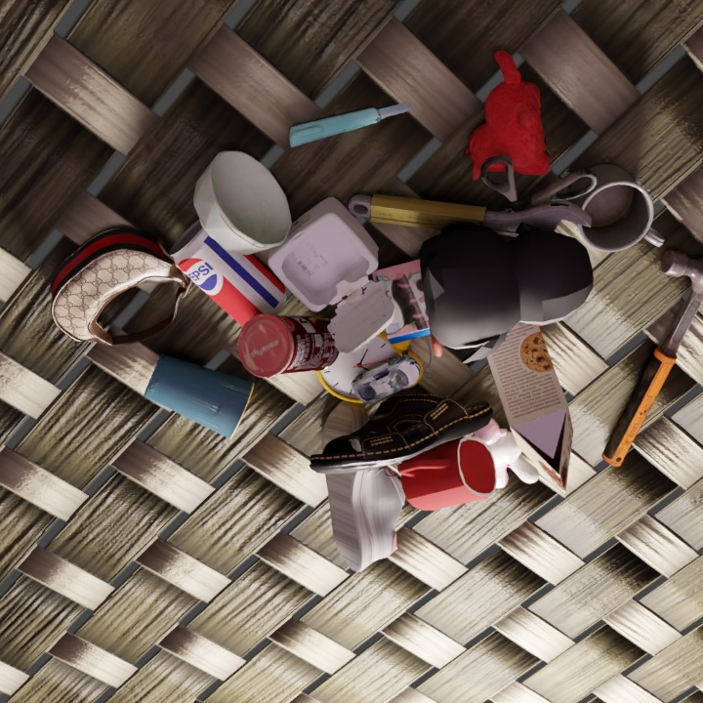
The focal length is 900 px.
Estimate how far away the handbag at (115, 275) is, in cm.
106.7
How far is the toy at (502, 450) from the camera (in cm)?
122.0
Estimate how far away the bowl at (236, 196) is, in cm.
99.0
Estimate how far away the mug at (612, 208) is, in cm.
102.5
